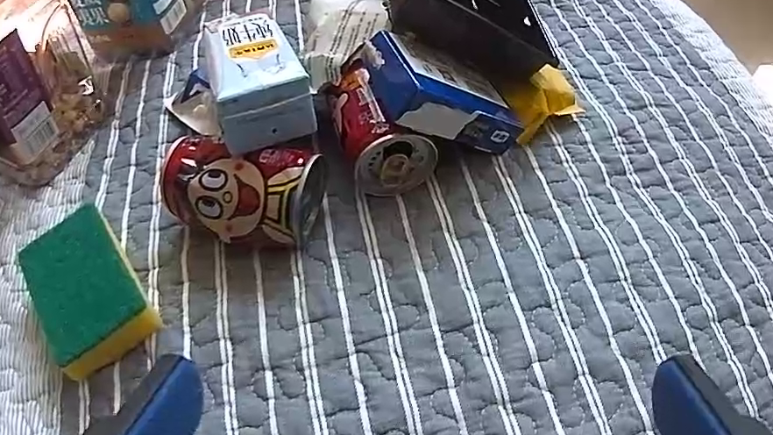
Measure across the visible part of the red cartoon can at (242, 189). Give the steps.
True size ≈ 4.6 cm
Opposite edges: (240, 245), (244, 157)
Apparent size = √((244 - 240)² + (245 - 157)²) = 88 px
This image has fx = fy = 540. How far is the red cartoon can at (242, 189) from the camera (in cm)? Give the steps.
Distance = focal length × true size / apparent size = 540 × 4.6 / 88 = 28.2 cm
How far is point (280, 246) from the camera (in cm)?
27.8
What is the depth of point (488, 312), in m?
0.268
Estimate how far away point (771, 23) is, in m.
0.945
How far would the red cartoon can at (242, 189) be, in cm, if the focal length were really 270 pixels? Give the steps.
Distance = focal length × true size / apparent size = 270 × 4.6 / 88 = 14.1 cm
